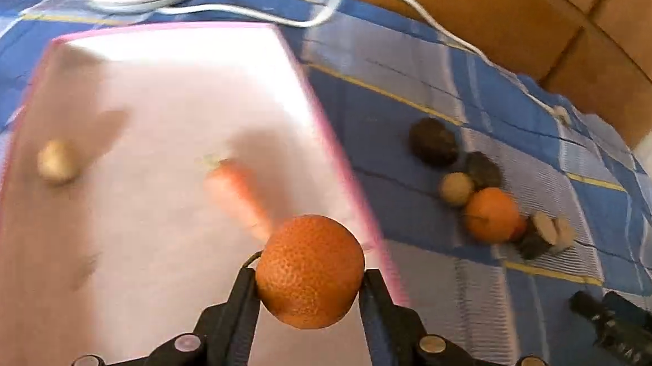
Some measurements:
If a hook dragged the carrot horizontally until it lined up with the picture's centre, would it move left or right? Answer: Right
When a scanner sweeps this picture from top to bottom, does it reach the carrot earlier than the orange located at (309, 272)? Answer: Yes
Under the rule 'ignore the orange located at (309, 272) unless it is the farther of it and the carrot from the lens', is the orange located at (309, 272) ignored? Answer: Yes
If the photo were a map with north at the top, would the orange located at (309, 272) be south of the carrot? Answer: Yes
